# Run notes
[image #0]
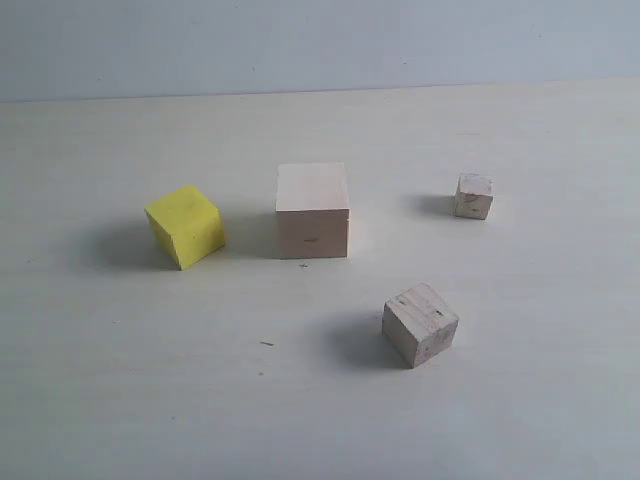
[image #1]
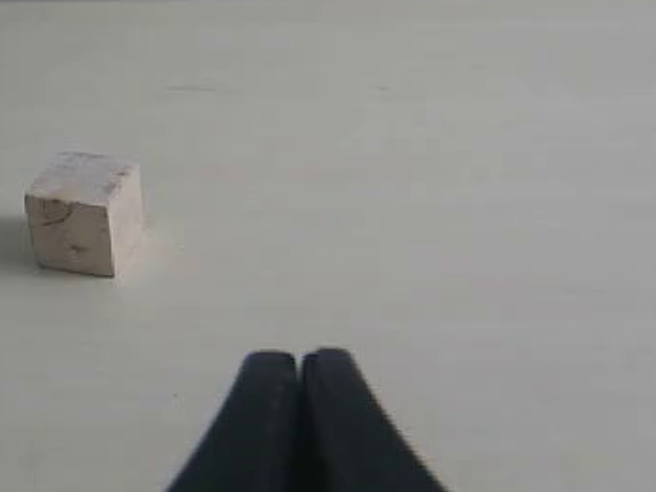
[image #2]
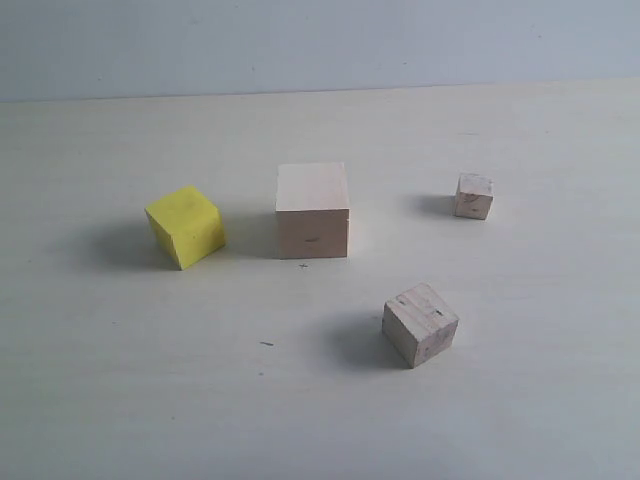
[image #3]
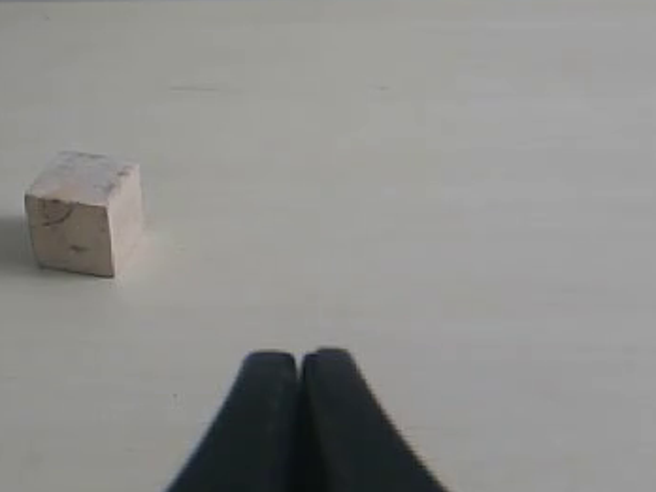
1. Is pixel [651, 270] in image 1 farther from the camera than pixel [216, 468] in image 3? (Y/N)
Y.
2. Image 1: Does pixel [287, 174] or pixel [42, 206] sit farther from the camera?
pixel [287, 174]
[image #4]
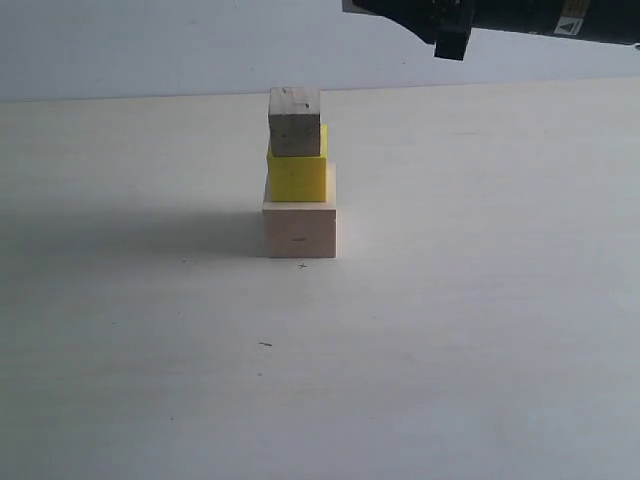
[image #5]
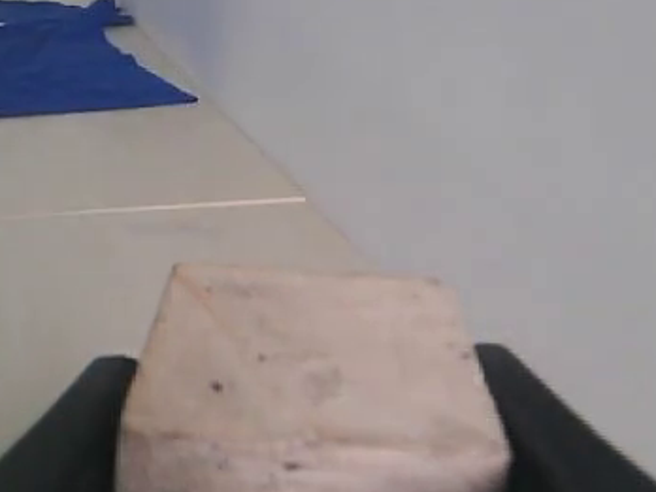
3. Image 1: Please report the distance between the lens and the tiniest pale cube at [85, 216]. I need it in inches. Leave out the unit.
15.6
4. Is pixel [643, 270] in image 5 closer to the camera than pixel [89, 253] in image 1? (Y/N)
N.
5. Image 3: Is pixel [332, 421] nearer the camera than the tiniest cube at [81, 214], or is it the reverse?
pixel [332, 421]
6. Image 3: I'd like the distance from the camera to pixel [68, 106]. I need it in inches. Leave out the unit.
21.0
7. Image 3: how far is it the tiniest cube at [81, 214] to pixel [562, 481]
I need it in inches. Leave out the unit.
8.6
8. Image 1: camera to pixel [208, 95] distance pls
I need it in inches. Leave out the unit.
21.6
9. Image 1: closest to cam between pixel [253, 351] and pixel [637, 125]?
pixel [253, 351]
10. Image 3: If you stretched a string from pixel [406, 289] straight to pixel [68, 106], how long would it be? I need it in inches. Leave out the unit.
9.6
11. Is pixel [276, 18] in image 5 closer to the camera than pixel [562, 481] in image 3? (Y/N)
N.
